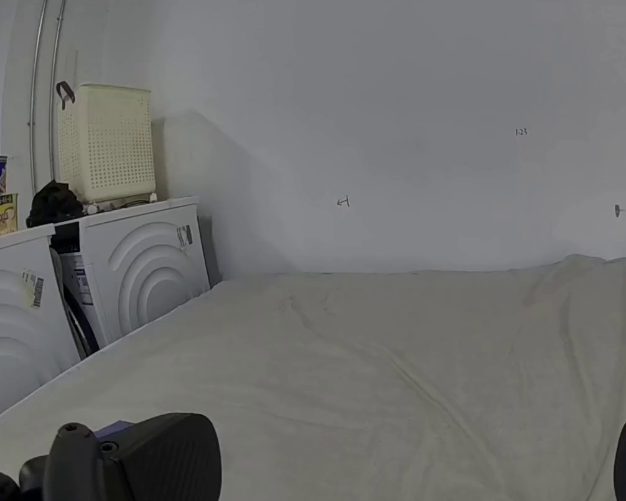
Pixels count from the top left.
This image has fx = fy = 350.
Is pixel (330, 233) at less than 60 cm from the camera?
No.

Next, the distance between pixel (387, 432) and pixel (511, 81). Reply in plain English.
Taking depth into account, pixel (387, 432) and pixel (511, 81) are 110 cm apart.

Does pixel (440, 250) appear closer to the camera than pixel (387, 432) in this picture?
No.

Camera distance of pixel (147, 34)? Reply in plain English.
In camera coordinates, pixel (147, 34) has a depth of 157 cm.

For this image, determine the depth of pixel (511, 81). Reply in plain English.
In this image, the depth of pixel (511, 81) is roughly 95 cm.

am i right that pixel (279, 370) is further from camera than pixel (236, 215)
No.

